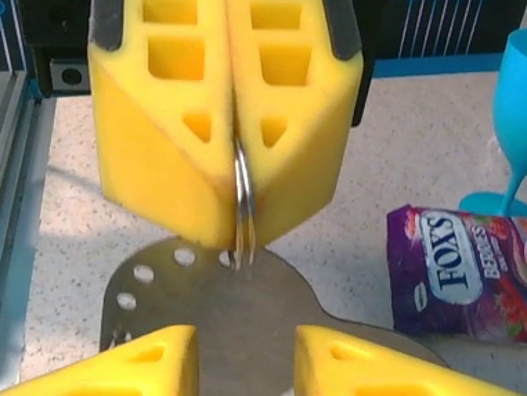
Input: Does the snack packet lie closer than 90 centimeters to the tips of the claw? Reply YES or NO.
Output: YES
